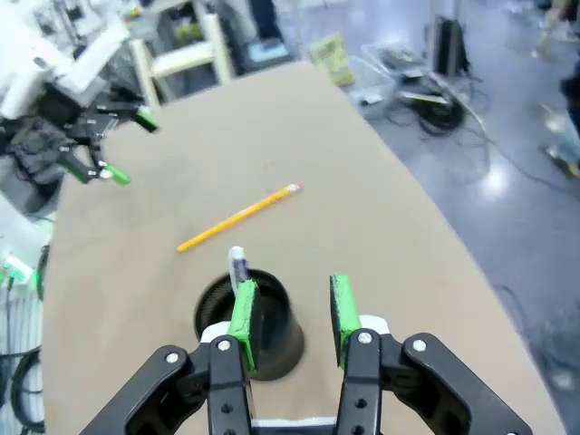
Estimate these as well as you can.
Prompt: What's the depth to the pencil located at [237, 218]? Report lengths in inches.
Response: Roughly 17.0 inches

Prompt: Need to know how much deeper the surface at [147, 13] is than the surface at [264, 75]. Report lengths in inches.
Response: Roughly 46.7 inches

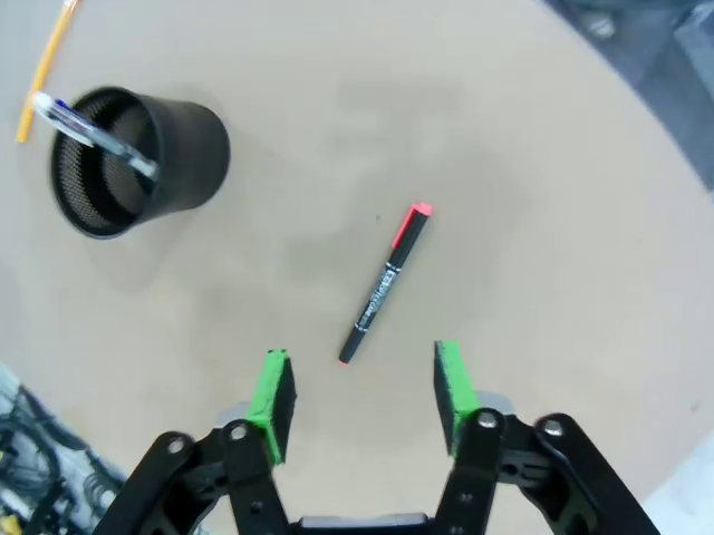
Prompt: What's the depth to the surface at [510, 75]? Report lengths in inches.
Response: Roughly 9.5 inches

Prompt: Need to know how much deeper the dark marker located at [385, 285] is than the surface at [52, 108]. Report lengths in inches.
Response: Roughly 5.0 inches

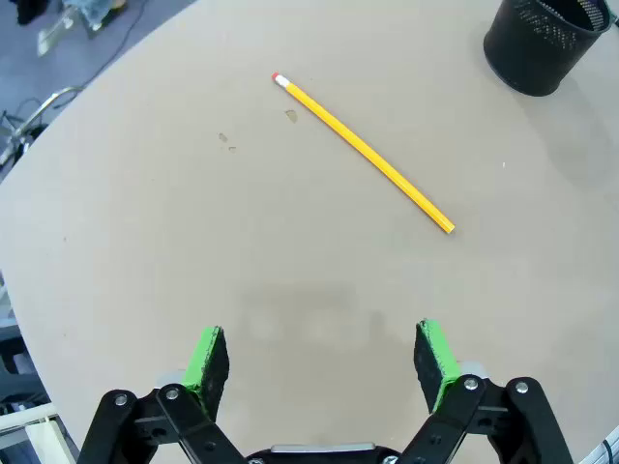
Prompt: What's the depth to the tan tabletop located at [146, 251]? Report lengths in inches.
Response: Roughly 10.5 inches

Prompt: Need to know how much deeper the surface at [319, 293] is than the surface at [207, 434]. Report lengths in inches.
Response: Roughly 6.6 inches

